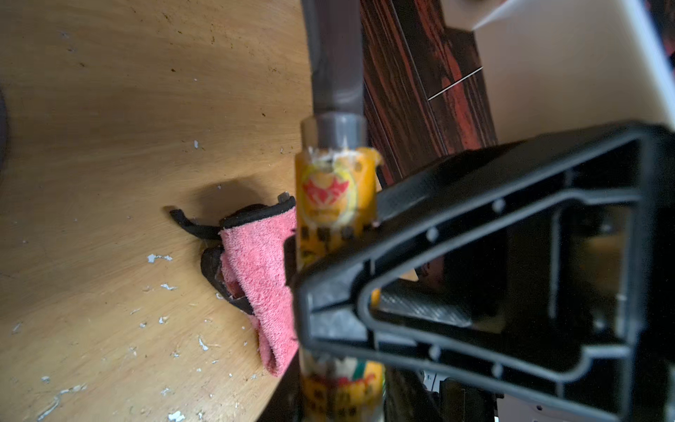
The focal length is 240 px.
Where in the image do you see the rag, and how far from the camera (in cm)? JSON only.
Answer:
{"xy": [255, 278], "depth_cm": 20.0}

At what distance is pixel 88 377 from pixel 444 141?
56.3cm

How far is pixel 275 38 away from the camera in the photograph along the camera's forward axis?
0.382 m

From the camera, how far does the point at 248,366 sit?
227mm

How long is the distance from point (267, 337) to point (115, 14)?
1.001 ft

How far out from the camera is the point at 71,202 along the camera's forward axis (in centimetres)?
16.4

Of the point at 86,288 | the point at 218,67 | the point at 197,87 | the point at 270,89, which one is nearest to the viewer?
the point at 86,288

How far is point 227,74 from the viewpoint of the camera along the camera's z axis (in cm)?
29.3

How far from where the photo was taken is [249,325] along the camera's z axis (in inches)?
9.37

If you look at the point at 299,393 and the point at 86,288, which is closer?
the point at 299,393

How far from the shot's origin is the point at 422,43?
0.461 m

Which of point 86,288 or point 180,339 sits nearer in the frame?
point 86,288

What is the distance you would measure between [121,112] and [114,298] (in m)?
0.143

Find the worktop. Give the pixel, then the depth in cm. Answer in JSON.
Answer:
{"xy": [109, 127], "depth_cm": 19.1}

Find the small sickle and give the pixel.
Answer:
(336, 197)

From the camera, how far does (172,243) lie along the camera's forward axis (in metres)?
0.205

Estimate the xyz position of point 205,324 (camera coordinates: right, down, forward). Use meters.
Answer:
(-0.124, 0.091, 0.209)

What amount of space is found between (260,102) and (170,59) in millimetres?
103

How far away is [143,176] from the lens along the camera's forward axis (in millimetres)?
200

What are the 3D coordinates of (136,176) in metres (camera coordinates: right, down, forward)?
(-0.175, -0.029, 0.197)
